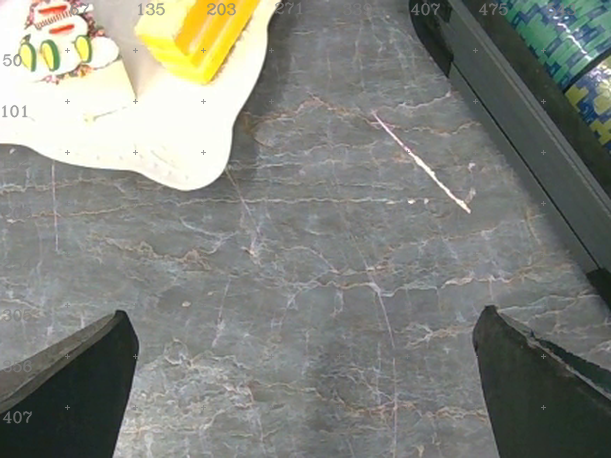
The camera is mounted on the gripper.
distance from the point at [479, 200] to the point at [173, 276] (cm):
14.8
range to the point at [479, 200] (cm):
28.7
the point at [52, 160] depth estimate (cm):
30.0
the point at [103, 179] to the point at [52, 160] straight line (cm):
2.8
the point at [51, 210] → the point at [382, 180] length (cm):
15.9
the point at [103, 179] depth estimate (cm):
29.6
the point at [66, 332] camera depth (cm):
27.4
